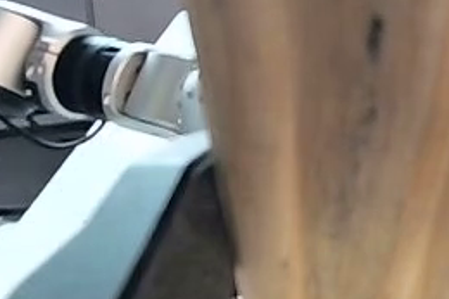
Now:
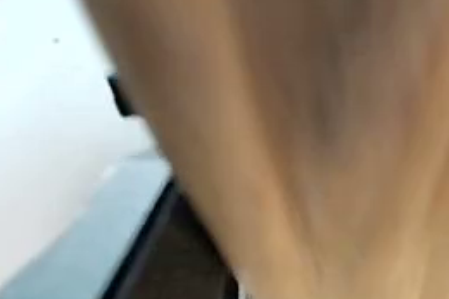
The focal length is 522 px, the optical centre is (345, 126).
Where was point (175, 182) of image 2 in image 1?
on the gripper
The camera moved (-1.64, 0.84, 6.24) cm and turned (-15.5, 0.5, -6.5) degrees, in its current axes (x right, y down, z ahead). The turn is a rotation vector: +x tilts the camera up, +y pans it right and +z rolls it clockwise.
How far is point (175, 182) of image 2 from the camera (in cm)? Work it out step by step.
Same point in image 1: it moves with the camera, so can't triangulate
Depth ≈ 6.6 cm
